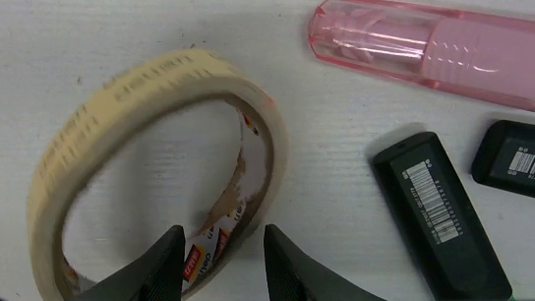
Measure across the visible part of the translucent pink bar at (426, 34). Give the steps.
Physical span ≈ 2.3 cm
Edges: (419, 84), (431, 7)
Span in pixels = √((431 − 419)² + (84 − 7)²) = 78 px
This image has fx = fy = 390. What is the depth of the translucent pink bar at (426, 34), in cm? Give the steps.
Depth = focal length × physical span / span in pixels = 390 × 2.3 / 78 = 11.5 cm
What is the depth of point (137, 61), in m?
0.139
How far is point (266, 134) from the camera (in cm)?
13.6
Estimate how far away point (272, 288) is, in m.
0.119
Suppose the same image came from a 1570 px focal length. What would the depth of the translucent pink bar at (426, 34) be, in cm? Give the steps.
Depth = focal length × physical span / span in pixels = 1570 × 2.3 / 78 = 46.3 cm
